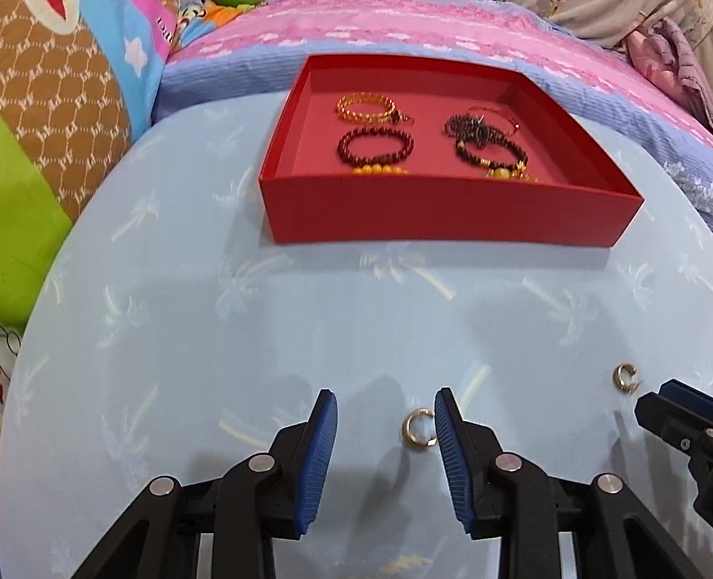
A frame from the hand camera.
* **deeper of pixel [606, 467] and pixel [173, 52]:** pixel [173, 52]
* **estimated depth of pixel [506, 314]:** 6.7 inches
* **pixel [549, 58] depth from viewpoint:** 17.7 inches
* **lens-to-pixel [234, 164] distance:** 10.1 inches
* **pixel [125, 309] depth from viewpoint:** 6.9 inches
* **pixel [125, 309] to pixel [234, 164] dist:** 5.7 inches
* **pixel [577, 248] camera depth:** 8.0 inches
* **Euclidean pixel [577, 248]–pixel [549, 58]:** 19.9 inches
